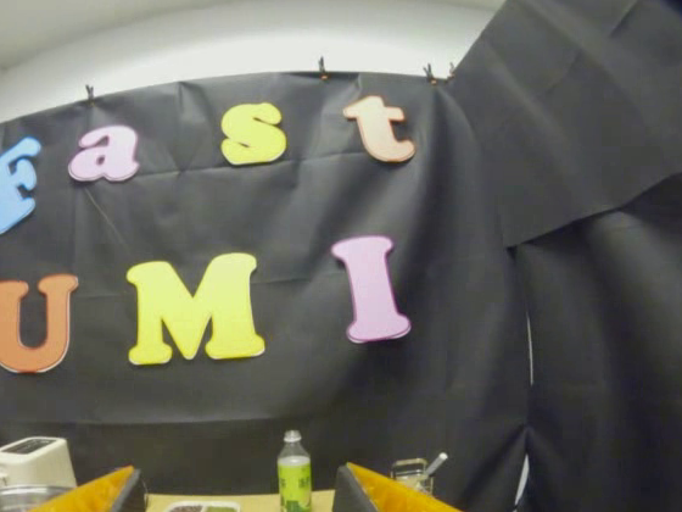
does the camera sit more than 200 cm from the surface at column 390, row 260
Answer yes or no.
no
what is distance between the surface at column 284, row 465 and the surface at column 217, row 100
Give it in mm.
1192 mm
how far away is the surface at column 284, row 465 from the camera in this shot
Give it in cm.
60.5 cm
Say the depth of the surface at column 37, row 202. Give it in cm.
91.4 cm
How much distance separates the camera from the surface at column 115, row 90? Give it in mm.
1200 mm
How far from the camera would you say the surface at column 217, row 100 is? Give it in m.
1.158 m
